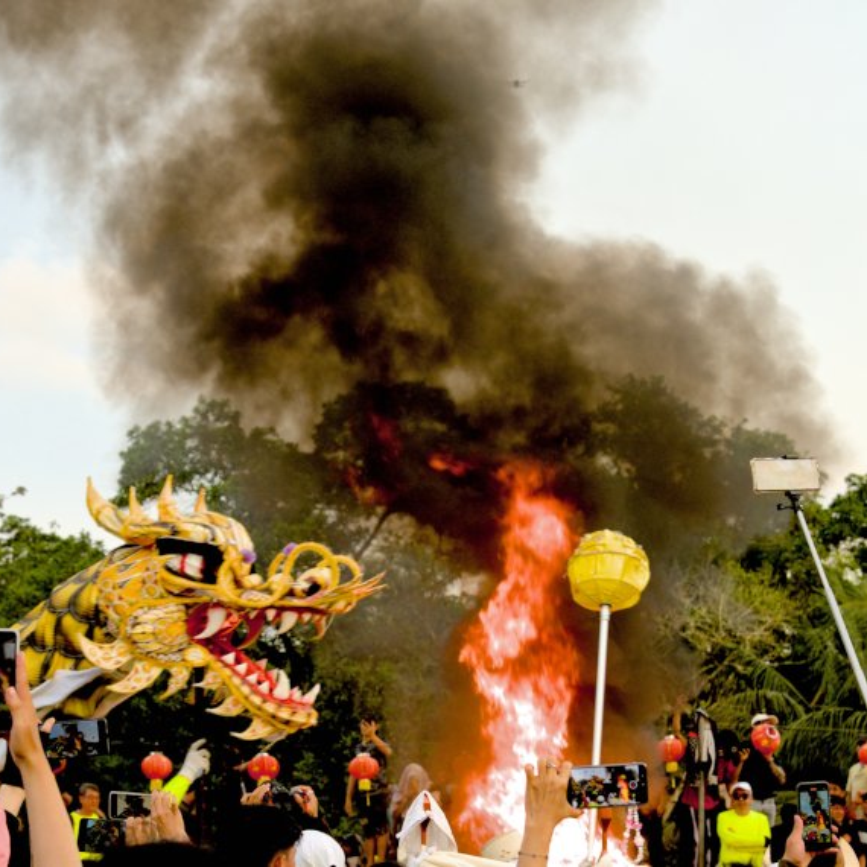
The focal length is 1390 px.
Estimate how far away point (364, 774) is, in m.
13.38
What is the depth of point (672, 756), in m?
12.61
